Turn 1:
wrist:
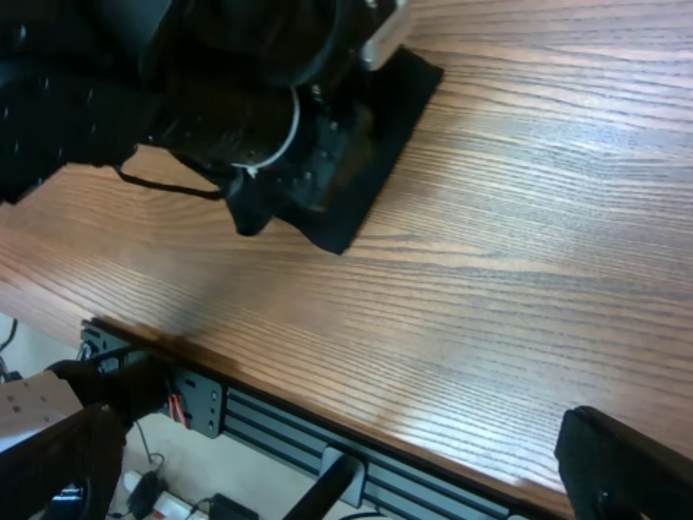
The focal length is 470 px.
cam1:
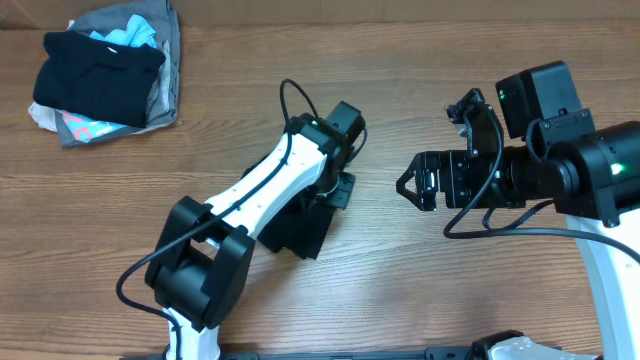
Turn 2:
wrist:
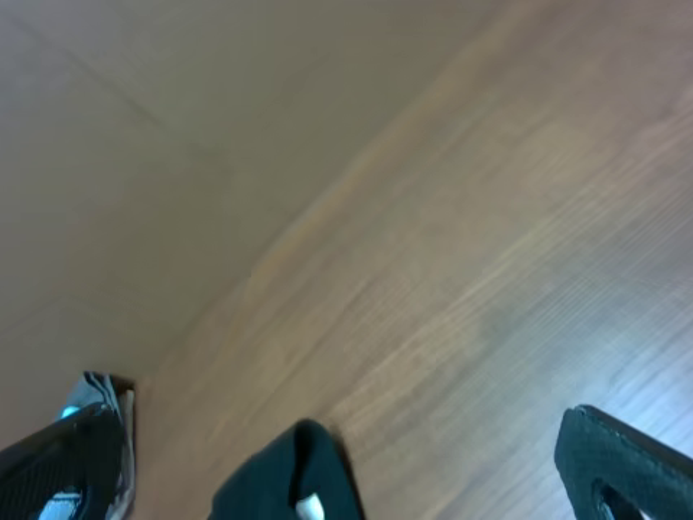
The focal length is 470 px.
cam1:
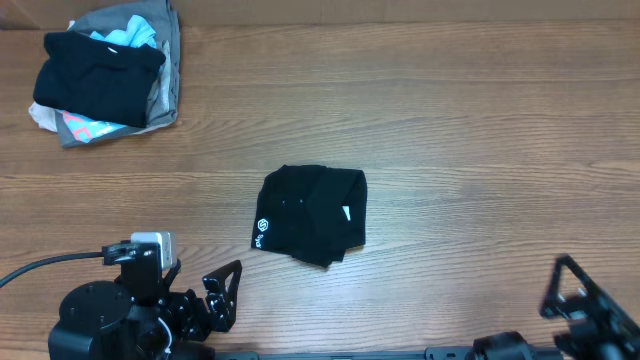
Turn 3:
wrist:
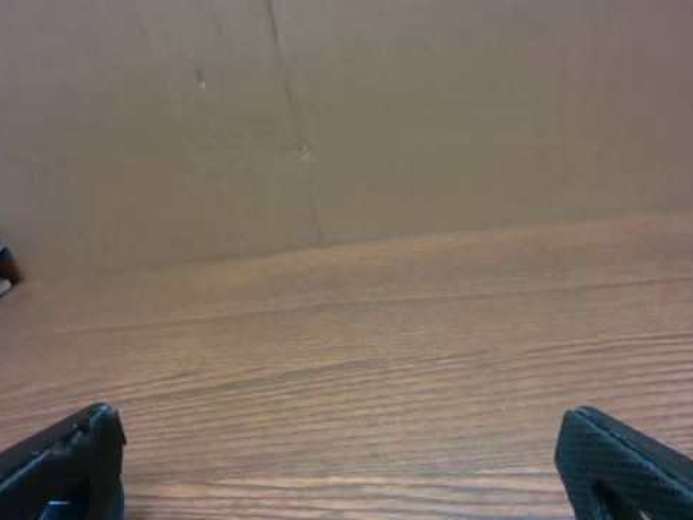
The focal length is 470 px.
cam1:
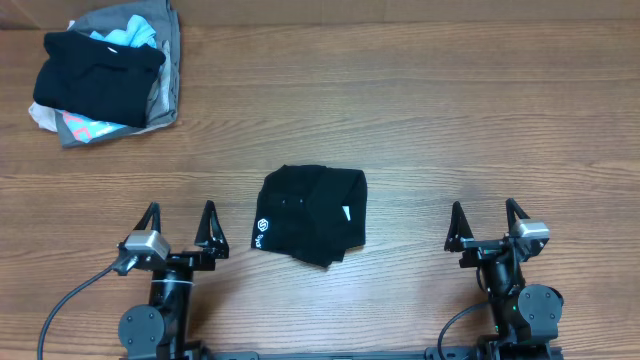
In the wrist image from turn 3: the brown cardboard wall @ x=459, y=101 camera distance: 21.5 inches
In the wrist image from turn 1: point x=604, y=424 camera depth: 3.2 inches
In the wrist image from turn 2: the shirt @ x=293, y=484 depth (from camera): 19.1 inches
